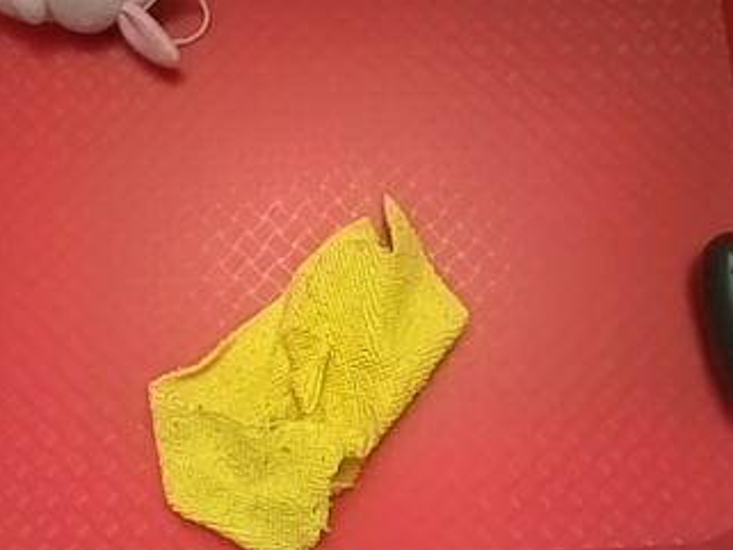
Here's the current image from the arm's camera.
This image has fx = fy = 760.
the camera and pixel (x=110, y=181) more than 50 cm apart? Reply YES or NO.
NO
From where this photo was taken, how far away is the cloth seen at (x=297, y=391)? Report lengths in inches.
Approx. 10.5 in
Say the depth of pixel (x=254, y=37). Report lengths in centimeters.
Approx. 31.6 cm
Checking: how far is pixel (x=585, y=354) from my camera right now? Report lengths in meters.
Approx. 0.296 m
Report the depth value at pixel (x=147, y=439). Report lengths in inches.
Approx. 10.9 in
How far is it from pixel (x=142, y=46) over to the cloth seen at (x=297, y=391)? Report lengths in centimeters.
Approx. 15.1 cm
